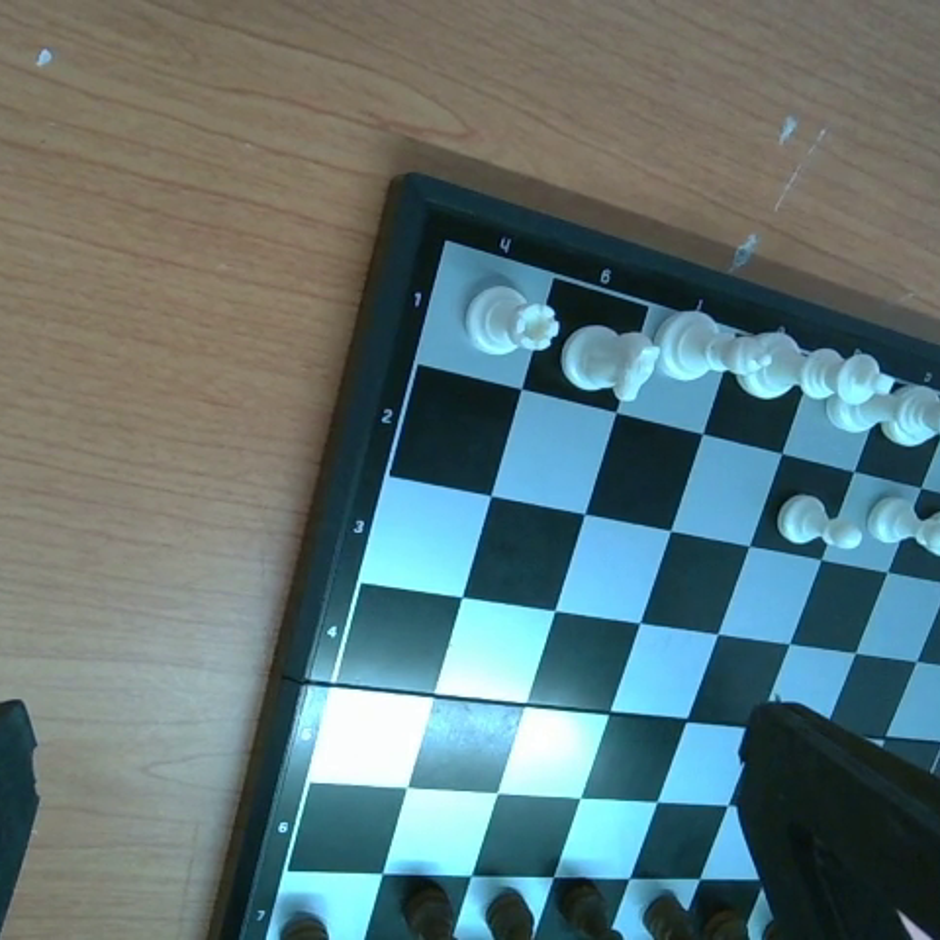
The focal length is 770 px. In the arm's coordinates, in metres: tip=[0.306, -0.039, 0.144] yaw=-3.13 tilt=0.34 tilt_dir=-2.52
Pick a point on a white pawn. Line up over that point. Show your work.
White pawn: at (504, 324)
Where the gripper would land: (258, 490)
Offset right in the picture ≈ 0.060 m
Offset up in the picture ≈ 0.047 m
Picture right, in the arm's axes = (cos(yaw), sin(yaw)) = (cos(-3.13), sin(-3.13)) = (-1.000, -0.012)
Picture up, in the arm's axes = (-sin(yaw), cos(yaw)) = (0.012, -1.000)
Move = offset right * picture right + offset up * picture up = 0.060 * (-1.000, -0.012) + 0.047 * (0.012, -1.000) = (-0.059, -0.048) m
New position = tip + move = (0.306, -0.039) + (-0.059, -0.048) = (0.247, -0.087) m
Distance to move = sqrt((-0.059)^2 + (-0.048)^2) = 0.076 m
Lined up to begin with (within 0.02 m)? 0.076 >= 0.02, so no
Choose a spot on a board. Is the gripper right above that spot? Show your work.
Board: at (553, 598)
Where the gripper would land: (258, 490)
Offset right in the picture ≈ 0.086 m
Offset up in the picture ≈ -0.036 m
Picture right, in the arm's axes = (cos(yaw), sin(yaw)) = (cos(-3.13), sin(-3.13)) = (-1.000, -0.012)
Picture up, in the arm's axes = (-sin(yaw), cos(yaw)) = (0.012, -1.000)
Move = offset right * picture right + offset up * picture up = 0.086 * (-1.000, -0.012) + (-0.036) * (0.012, -1.000) = (-0.086, 0.035) m
New position = tip + move = (0.306, -0.039) + (-0.086, 0.035) = (0.220, -0.004) m
Distance to move = sqrt((-0.086)^2 + 0.035^2) = 0.093 m
Lined up (within 0.02 m)? 0.093 >= 0.02, so no
